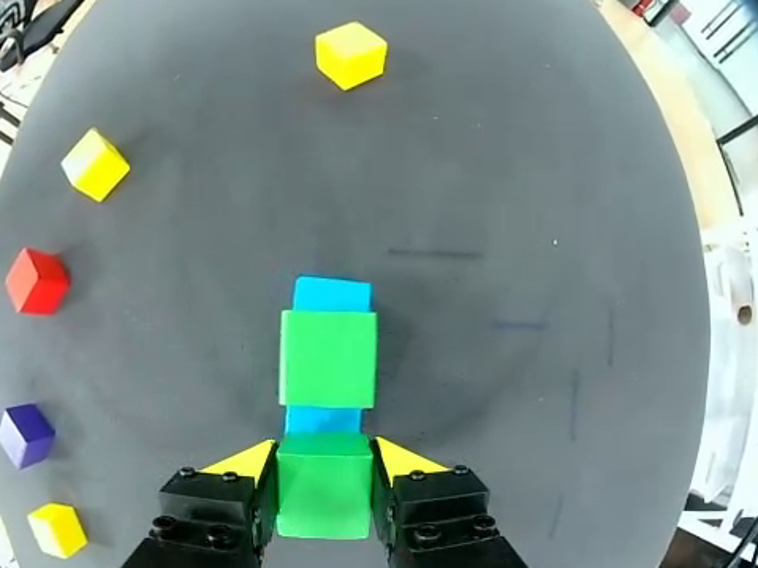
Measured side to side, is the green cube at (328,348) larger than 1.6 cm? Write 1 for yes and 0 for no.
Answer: 1
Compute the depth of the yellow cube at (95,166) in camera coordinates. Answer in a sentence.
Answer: Along the camera's viewing axis, the yellow cube at (95,166) is 14.2 cm out.
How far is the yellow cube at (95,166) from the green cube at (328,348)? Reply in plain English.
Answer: Straight-line distance, the yellow cube at (95,166) to the green cube at (328,348): 17.4 cm.
